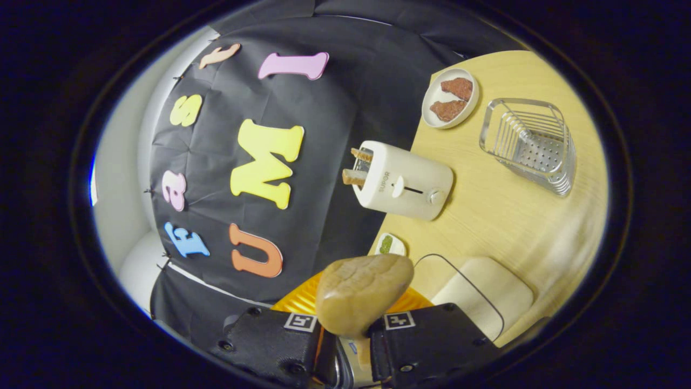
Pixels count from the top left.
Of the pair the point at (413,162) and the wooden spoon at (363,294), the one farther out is the point at (413,162).
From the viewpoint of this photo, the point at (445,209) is 0.318 m away.
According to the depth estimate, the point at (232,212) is 0.696 m from the camera.
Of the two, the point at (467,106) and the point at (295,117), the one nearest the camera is the point at (467,106).
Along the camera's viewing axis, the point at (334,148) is 0.610 m out.
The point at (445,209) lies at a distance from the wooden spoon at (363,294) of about 0.325 m.
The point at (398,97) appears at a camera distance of 0.534 m.
